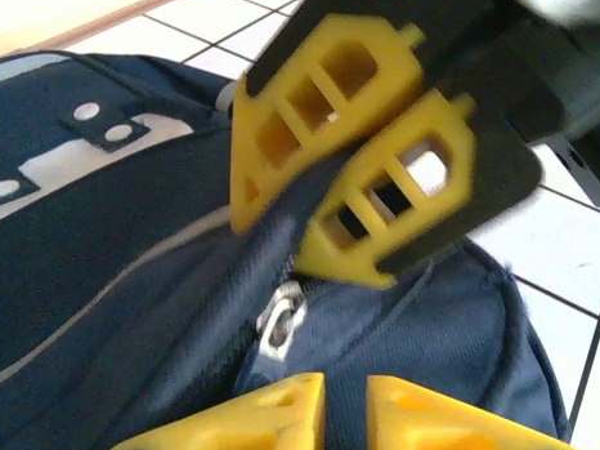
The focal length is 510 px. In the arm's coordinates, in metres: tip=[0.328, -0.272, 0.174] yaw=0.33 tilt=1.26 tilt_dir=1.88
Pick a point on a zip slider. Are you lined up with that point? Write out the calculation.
Zip slider: pixel (277, 321)
Spot straight below the gripper: below the picture
Offset right in the picture: about -0.014 m
Offset up in the picture: about 0.012 m
Picture right, in the arm's axes = (cos(yaw), sin(yaw)) = (cos(0.33), sin(0.33)) = (0.946, 0.324)
Picture up, in the arm's axes = (-sin(yaw), cos(yaw)) = (-0.324, 0.946)
Move = offset right * picture right + offset up * picture up = -0.014 * (0.946, 0.324) + 0.012 * (-0.324, 0.946) = (-0.017, 0.007) m
Goal = tip + move = (0.328, -0.272) + (-0.017, 0.007) = (0.311, -0.265) m
Length of the move = sqrt((-0.017)^2 + 0.007^2) = 0.018 m
Lined up (within 0.02 m)? 0.018 < 0.02, so yes
